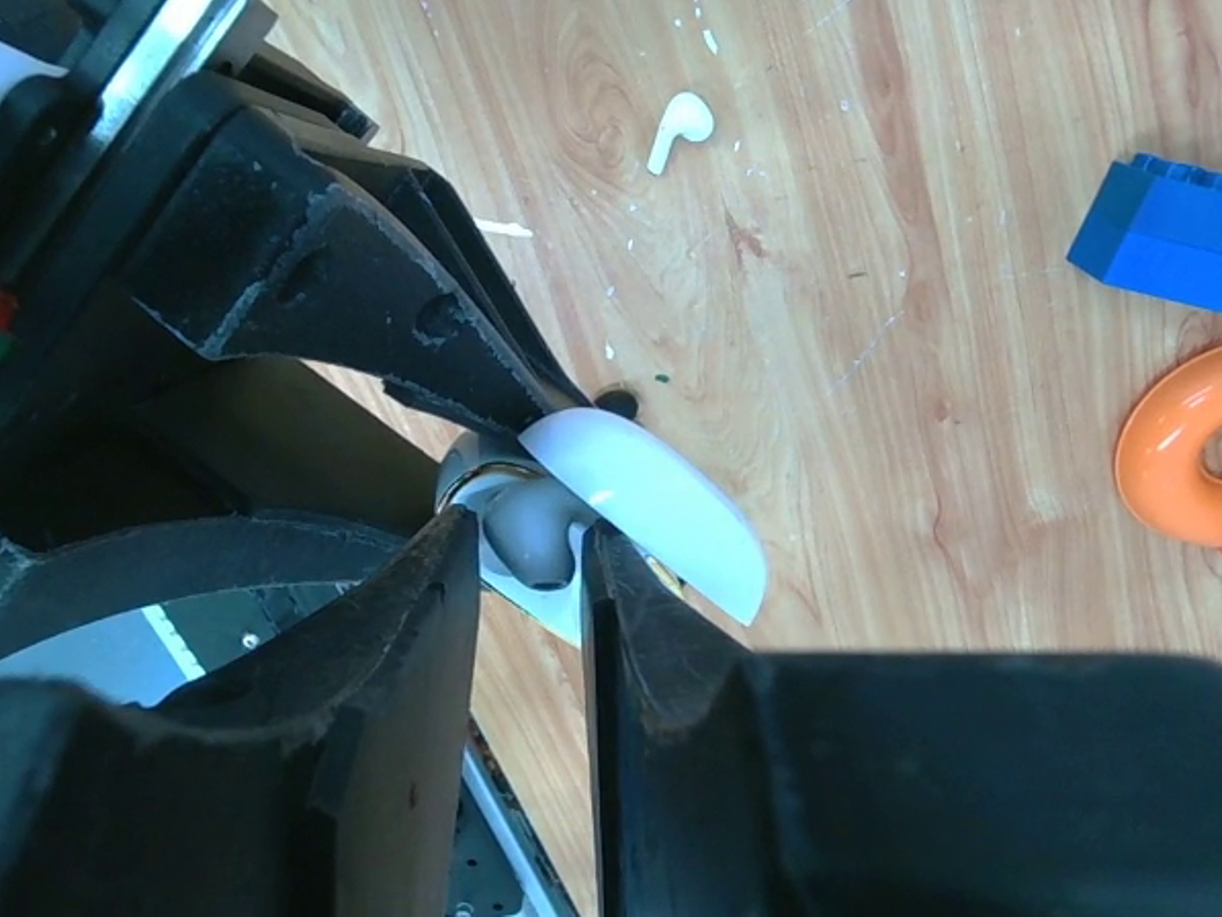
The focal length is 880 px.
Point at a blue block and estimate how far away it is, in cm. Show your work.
Position in the image: (1206, 240)
Edges: (1186, 304), (1218, 175)
Size in pixels = sqrt((1218 - 1186)^2 + (304 - 175)^2) = 133 px
Physical size: about 4.4 cm
Distance from the camera = focal length * physical size / size in pixels = 880 * 4.4 / 133 = 29.1 cm
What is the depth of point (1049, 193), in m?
0.325
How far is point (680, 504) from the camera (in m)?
0.138
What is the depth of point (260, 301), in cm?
8.6
